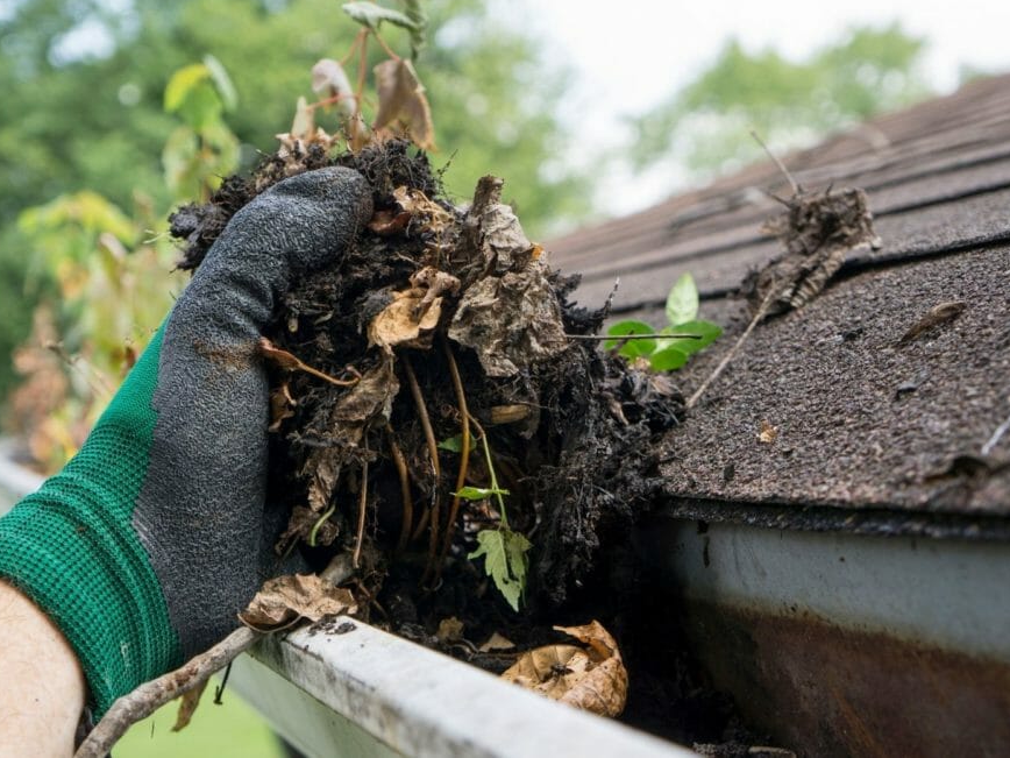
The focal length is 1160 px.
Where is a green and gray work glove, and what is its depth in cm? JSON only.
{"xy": [173, 462], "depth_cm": 37.3}
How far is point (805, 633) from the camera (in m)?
0.320
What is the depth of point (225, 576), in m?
0.375
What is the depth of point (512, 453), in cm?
39.3
